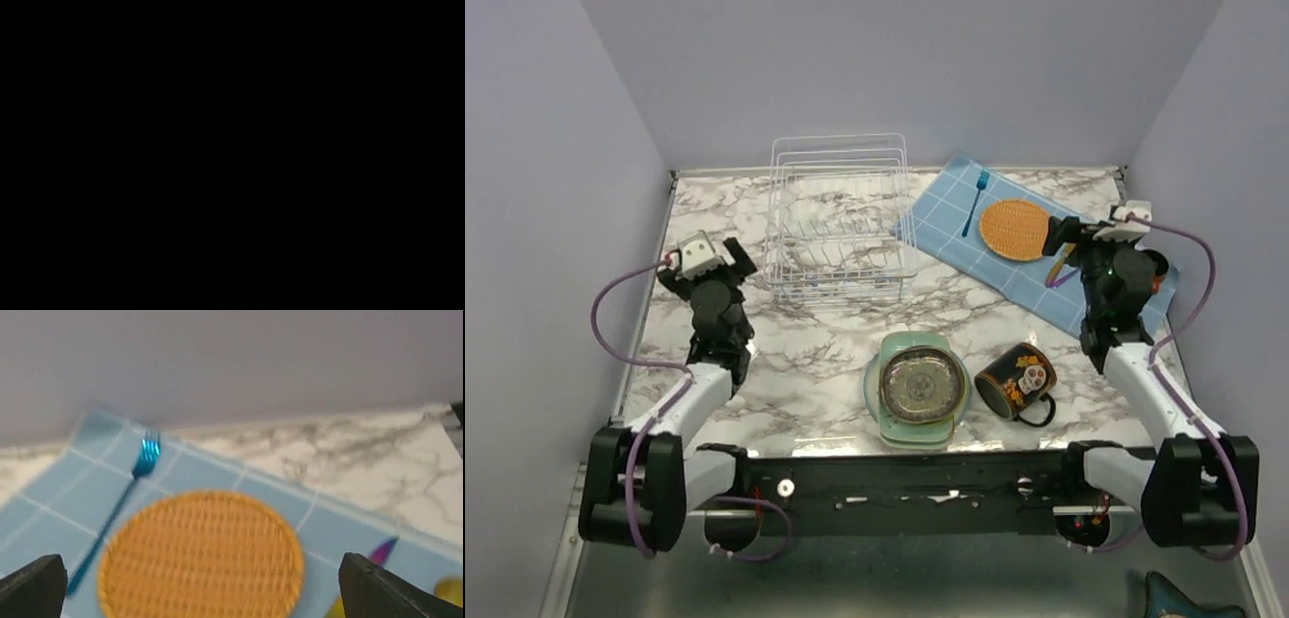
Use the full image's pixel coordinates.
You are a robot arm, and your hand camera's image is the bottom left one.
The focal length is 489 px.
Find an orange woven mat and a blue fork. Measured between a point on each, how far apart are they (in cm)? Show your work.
Orange woven mat: pixel (198, 576), depth ≈ 43.2 cm
Blue fork: pixel (111, 514), depth ≈ 50.0 cm
Gap in the image plane ≈ 10.6 cm
Depth gap = 50.0 - 43.2 = 6.8 cm
Distance = √(gap in the image plane² + depth gap²) = √(10.6² + 6.8²) = 12.6 cm
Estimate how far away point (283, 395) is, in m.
0.566
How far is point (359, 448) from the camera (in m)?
0.539
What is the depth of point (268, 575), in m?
0.419
